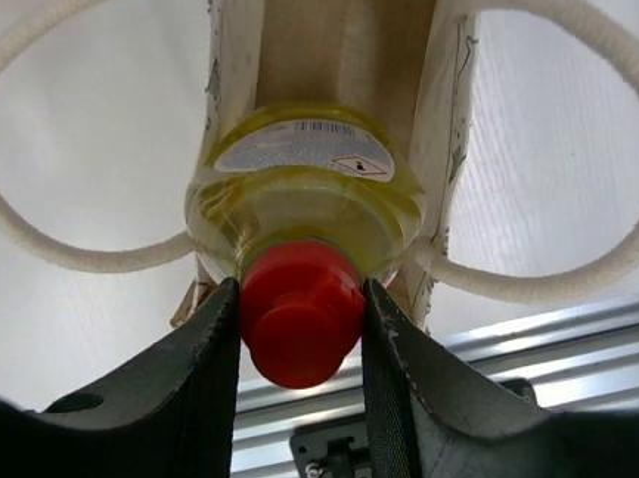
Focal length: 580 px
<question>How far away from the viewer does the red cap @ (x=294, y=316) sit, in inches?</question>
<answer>5.1</answer>
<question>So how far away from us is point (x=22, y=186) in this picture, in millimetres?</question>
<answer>429</answer>
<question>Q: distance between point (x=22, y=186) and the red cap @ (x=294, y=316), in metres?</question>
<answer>0.375</answer>
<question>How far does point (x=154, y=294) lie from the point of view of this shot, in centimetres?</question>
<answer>45.5</answer>
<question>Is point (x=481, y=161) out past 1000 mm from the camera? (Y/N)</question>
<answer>N</answer>
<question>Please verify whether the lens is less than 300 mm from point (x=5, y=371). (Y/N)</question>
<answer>N</answer>
